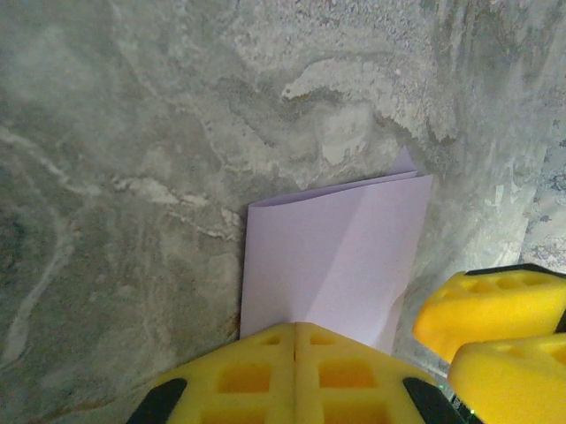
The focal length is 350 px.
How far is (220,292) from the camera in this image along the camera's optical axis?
0.07 meters

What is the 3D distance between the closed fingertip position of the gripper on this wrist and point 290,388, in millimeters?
33

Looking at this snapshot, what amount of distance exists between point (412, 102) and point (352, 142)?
0.126 feet

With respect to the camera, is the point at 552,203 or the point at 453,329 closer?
the point at 453,329

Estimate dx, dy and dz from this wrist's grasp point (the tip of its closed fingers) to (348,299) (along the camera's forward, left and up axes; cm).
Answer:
(2.5, -2.0, 0.6)

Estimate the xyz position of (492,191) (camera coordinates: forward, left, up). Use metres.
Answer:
(0.252, -0.150, 0.016)

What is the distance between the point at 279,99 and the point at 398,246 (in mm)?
90

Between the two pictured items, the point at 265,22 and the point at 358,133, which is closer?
the point at 265,22

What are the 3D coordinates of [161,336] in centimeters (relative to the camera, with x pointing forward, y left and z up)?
(6.4, 2.4, -2.3)

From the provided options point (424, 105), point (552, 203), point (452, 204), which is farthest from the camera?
point (552, 203)

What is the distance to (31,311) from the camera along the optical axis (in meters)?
0.05

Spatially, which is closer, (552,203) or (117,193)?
(117,193)

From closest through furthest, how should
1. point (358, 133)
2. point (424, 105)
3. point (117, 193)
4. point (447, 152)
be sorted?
point (117, 193)
point (358, 133)
point (424, 105)
point (447, 152)

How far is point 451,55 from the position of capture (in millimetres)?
135

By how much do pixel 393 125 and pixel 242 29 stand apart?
67 millimetres

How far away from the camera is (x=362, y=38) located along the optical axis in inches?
3.50

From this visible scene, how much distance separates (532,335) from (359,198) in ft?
0.32

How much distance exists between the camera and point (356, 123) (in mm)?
97

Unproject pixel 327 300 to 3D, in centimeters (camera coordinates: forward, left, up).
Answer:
(10.7, -1.2, -2.7)

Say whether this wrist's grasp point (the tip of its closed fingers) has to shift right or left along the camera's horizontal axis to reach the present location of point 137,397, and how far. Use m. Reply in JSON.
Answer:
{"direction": "left", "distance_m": 0.029}

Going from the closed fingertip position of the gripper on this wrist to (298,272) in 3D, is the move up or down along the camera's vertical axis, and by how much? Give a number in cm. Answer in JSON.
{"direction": "up", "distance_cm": 1.9}

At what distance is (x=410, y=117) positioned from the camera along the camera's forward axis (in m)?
0.12

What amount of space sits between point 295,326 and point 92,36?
72 millimetres

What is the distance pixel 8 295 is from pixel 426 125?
0.438 ft

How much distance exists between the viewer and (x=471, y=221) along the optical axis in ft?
0.74

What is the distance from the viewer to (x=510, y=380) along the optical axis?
3.77 inches

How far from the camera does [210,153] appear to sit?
6.3cm
